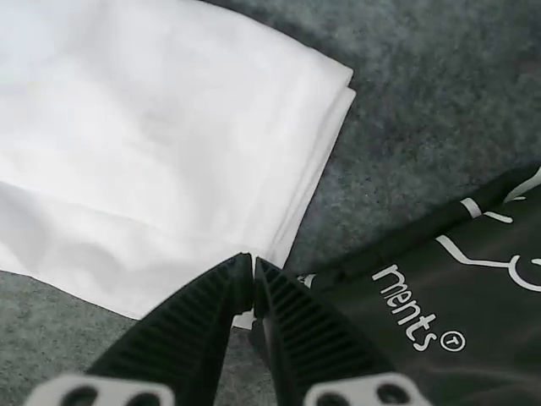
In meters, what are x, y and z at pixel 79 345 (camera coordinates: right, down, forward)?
(-0.116, 0.082, 0.222)

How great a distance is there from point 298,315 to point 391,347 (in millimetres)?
124

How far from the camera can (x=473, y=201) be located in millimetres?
184

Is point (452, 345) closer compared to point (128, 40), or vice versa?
point (128, 40)

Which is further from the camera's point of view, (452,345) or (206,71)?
(452,345)

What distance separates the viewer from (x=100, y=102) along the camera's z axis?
0.169 m

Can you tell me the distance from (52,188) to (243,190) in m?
0.092

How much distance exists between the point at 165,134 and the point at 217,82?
0.111ft

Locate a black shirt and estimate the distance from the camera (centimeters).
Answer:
(439, 339), 20.4 centimeters

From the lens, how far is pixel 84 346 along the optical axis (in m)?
0.222

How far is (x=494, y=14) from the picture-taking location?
0.515 ft

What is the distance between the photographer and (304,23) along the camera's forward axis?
0.157 meters

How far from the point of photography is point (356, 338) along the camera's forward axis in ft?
0.302

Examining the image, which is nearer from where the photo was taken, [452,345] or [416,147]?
[416,147]

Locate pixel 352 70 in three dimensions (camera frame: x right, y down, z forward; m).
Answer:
(0.032, -0.057, 0.164)

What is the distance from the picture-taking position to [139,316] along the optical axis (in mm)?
214

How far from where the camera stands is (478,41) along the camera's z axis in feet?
0.528

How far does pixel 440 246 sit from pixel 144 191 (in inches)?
5.62
